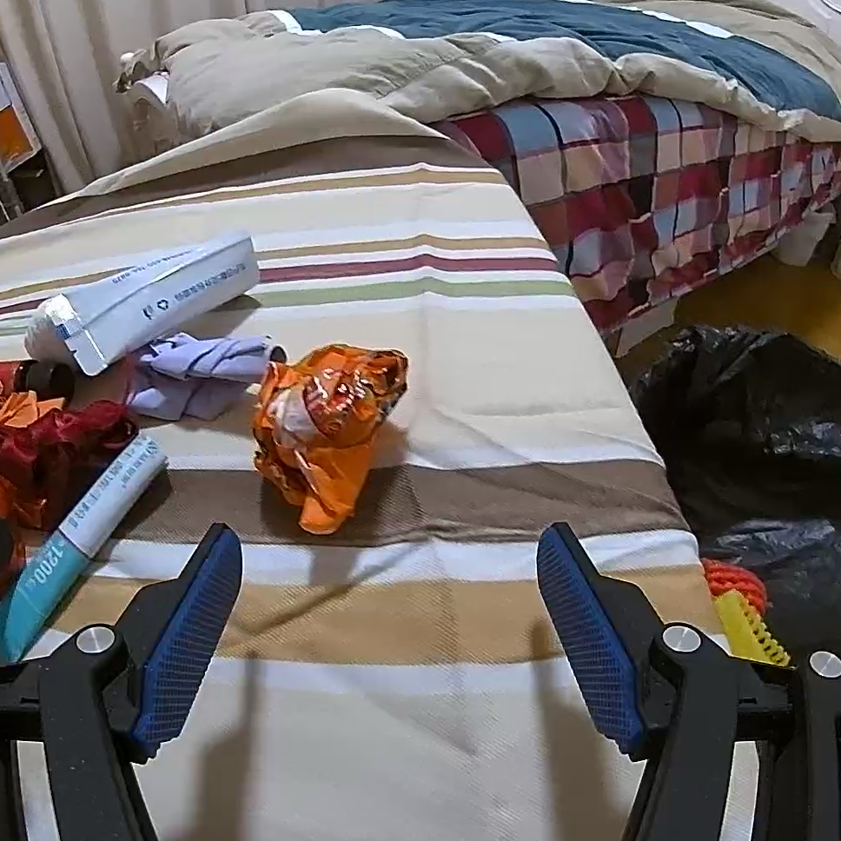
Sweeping the crumpled orange wrapper away from the white packet seen at (155, 307) means moving it which way in the image, right or left?
right

Which direction, left or right, should a viewer glance to move from the crumpled orange wrapper over to the white packet seen at (155, 307) in this picture?
left

